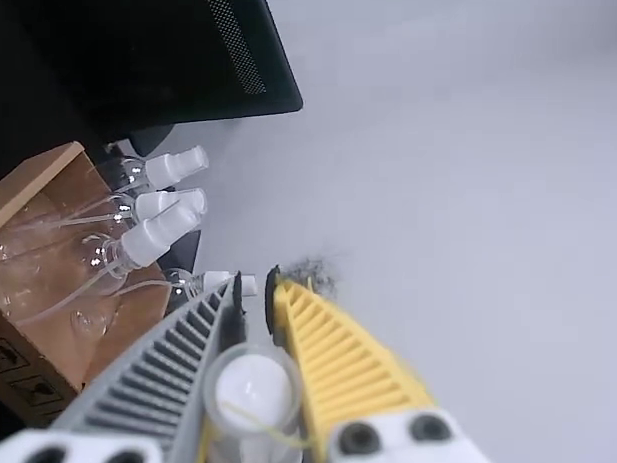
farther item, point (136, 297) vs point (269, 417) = point (136, 297)
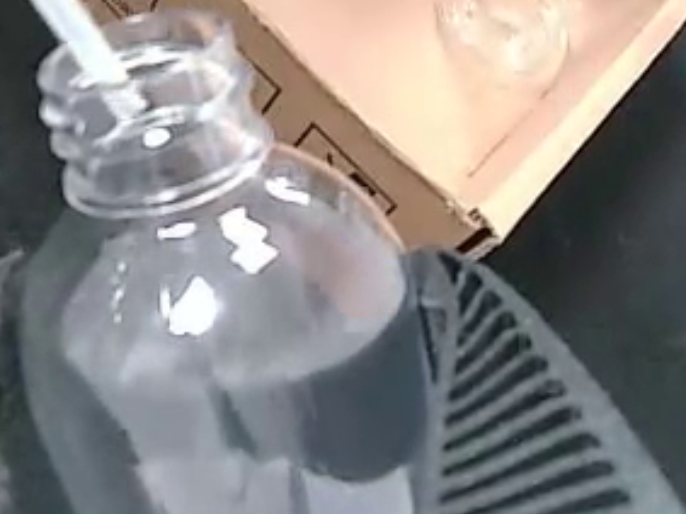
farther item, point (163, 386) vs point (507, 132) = point (507, 132)
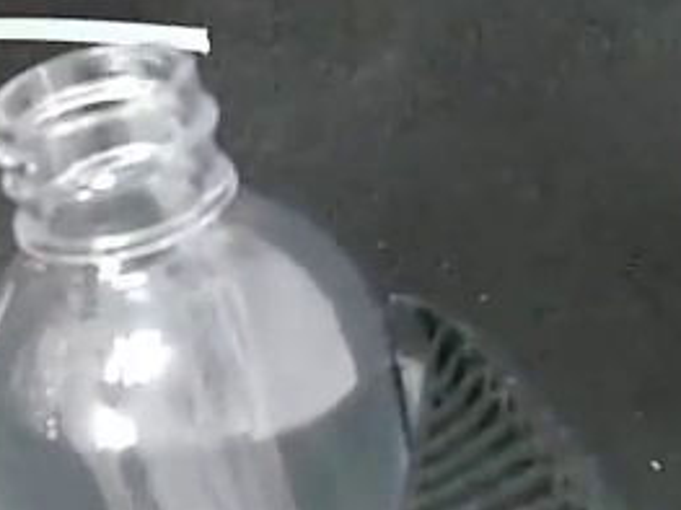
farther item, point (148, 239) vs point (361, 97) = point (361, 97)
